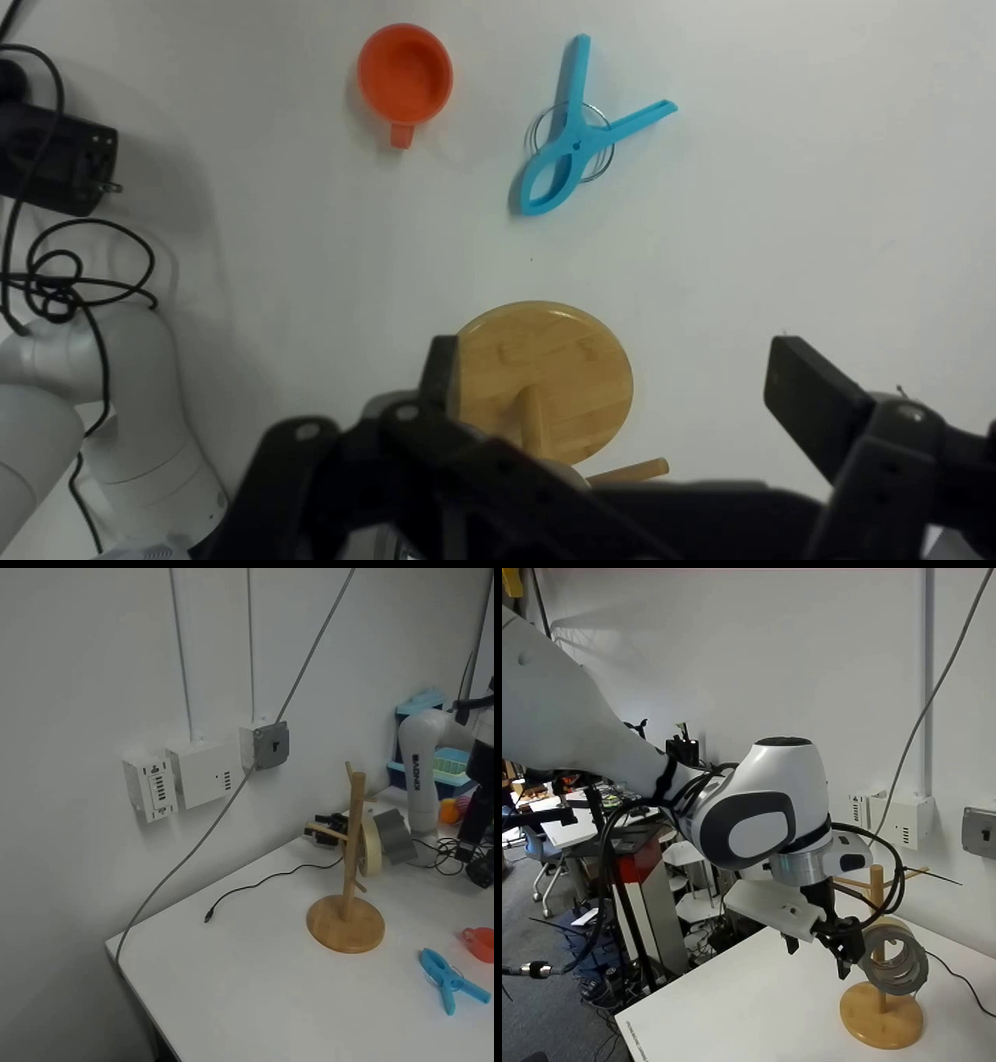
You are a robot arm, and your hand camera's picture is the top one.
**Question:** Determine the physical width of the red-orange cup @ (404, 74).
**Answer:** 6 cm

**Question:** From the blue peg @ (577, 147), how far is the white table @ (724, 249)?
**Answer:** 14 cm

